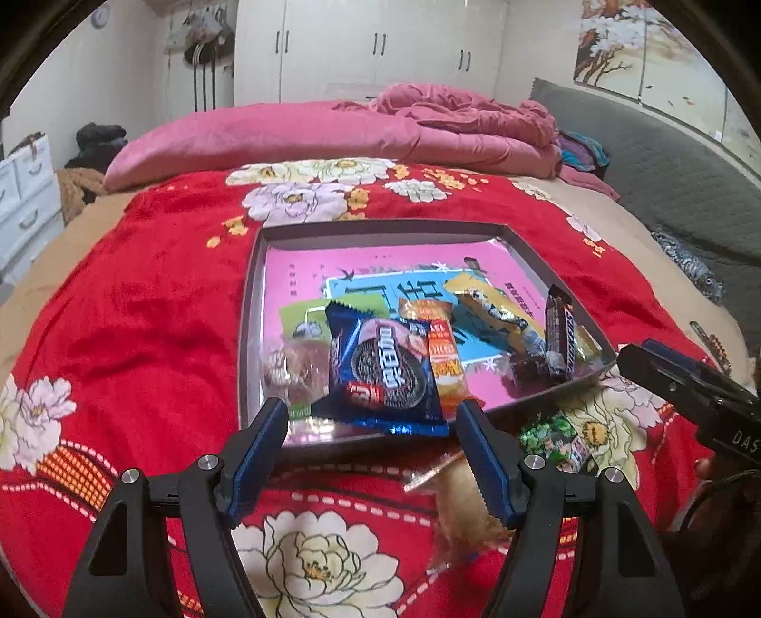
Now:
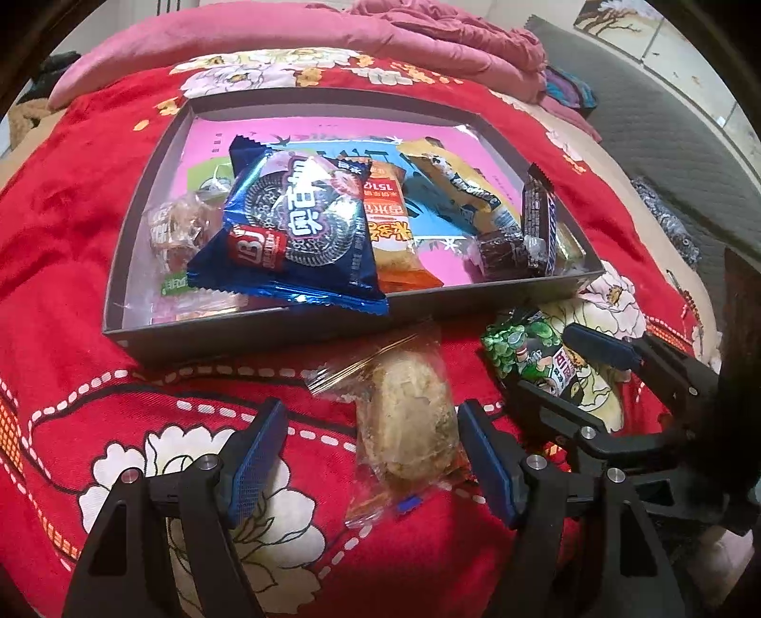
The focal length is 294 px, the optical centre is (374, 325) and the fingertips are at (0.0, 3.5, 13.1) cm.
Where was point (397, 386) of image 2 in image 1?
[460, 483]
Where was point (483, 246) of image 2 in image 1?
[515, 366]
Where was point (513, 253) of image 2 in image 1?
[538, 369]
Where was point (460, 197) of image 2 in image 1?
[496, 323]
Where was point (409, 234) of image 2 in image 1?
[460, 369]
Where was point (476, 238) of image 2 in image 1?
[510, 357]
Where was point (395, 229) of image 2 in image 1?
[449, 366]
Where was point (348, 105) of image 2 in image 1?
[397, 233]
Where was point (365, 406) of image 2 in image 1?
[440, 497]
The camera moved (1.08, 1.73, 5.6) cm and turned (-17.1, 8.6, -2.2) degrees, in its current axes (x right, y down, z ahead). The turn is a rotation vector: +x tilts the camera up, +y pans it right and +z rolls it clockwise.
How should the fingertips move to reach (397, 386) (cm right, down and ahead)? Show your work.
Same point in image 1: (460, 483)
Lens distortion: too large to triangulate
Estimated depth ≈ 10.8 cm
Right of the camera = (x - centre x) × depth / focal length = (397 - 374) × 10.8 / 294 = 0.8 cm
Down from the camera = (y - centre y) × depth / focal length = (386 - 325) × 10.8 / 294 = 2.2 cm
From the fingertips = (right, down, depth) - fingertips = (0.8, 2.2, 10.8) - (0.0, 3.5, 13.1) = (0.8, -1.3, -2.3) cm
Between the fingers? maybe
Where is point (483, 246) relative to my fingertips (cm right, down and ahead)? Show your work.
Same point in image 1: (515, 366)
Lens distortion: too large to triangulate
Estimated depth ≈ 15.6 cm
Right of the camera ≈ 6.2 cm
Down from the camera ≈ -4.6 cm
From the fingertips = (right, down, depth) - fingertips = (6.2, -4.6, 15.6) - (0.0, 3.5, 13.1) = (6.2, -8.1, 2.5) cm
Between the fingers? no
